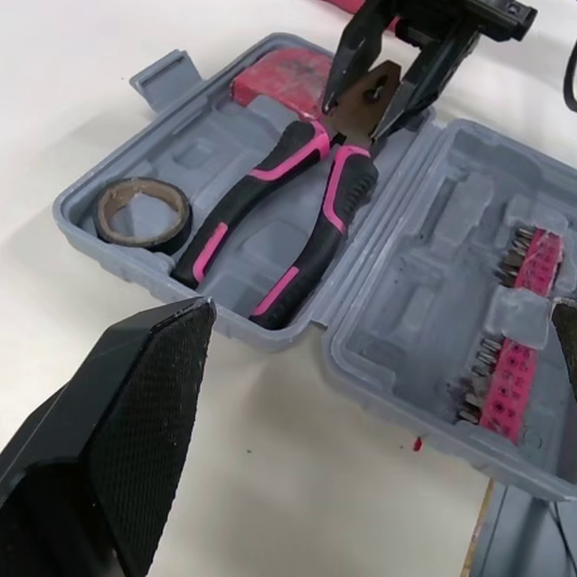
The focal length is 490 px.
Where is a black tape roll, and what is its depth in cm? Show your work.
Pixel: (119, 194)
Opposite edges: (96, 204), (191, 222)
Span in pixels = √((191 - 96)² + (222 - 204)²) = 97 px
Real span ≈ 4.3 cm
Distance from the camera = focal length · real span / span in pixels = 490 · 4.3 / 97 = 21.7 cm
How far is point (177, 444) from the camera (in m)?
0.081
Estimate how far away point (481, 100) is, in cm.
35.4
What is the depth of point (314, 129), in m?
0.250
